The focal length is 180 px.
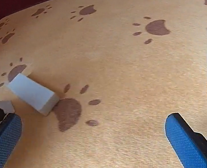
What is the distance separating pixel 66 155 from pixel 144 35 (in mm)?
195

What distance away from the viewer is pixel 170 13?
26.8 cm

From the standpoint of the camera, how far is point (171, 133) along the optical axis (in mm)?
104

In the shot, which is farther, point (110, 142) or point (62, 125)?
point (62, 125)

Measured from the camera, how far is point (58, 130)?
0.189 meters

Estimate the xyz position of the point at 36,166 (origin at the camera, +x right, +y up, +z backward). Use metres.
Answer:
(-0.069, -0.091, -0.165)

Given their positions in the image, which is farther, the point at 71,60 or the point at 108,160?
the point at 71,60

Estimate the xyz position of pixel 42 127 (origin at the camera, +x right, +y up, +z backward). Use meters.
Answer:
(-0.071, -0.053, -0.196)

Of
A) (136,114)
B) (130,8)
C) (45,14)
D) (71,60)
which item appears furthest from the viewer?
(45,14)

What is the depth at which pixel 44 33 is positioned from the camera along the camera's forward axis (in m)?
0.340

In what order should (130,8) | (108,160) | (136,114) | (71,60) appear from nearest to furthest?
(108,160), (136,114), (71,60), (130,8)

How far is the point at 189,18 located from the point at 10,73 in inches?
12.67

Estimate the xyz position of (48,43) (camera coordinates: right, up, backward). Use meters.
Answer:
(-0.103, 0.075, -0.311)

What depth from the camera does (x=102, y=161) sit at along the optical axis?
0.155 metres

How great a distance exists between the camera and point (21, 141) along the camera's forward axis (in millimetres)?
190

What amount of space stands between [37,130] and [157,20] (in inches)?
9.47

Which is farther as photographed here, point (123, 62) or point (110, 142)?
point (123, 62)

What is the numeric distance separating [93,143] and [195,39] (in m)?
0.189

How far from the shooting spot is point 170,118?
106 millimetres

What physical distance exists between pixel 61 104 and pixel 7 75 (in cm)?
14.6

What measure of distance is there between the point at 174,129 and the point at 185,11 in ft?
0.805

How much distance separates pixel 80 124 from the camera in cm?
18.7

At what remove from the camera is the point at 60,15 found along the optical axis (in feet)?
1.232
